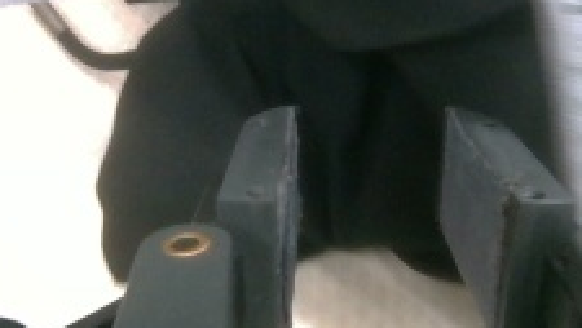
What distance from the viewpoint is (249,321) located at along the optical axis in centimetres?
7.5

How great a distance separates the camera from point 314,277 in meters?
0.184

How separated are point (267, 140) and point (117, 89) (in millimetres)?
117

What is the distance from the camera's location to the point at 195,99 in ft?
0.536

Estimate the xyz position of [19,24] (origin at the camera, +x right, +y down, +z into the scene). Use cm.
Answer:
(-9.5, -4.9, 19.6)

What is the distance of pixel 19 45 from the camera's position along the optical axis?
7.69 inches

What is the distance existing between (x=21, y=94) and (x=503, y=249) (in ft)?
0.561

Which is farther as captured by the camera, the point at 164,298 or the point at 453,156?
the point at 453,156

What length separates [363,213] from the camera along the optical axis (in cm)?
15.8

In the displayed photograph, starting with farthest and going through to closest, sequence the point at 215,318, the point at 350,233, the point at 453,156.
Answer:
the point at 350,233, the point at 453,156, the point at 215,318

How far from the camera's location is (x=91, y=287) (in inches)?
6.77

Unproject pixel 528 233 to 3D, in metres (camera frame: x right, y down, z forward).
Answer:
(0.031, 0.009, 0.072)

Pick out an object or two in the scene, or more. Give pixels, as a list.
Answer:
- black cloth (340, 102)

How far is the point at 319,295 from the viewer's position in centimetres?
18.2

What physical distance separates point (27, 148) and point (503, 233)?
161mm

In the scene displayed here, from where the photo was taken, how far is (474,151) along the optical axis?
0.086 m

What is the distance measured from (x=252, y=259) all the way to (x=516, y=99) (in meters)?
0.068

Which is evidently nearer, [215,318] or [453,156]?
[215,318]
